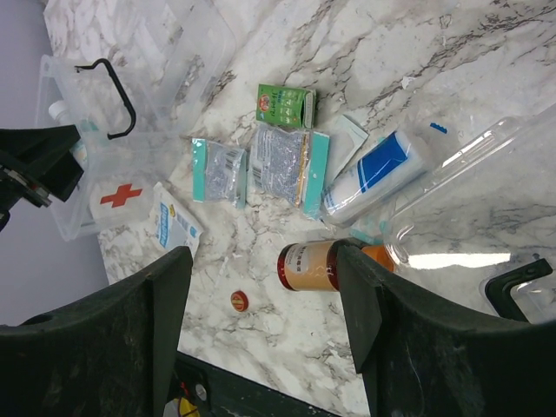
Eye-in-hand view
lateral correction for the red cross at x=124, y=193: 20 cm left
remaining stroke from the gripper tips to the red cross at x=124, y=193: 24 cm
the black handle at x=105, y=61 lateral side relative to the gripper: left
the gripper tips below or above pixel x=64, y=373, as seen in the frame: above
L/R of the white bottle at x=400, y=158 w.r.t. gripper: right
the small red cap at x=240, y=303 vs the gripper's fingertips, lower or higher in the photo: lower
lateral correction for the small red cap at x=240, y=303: 4 cm left
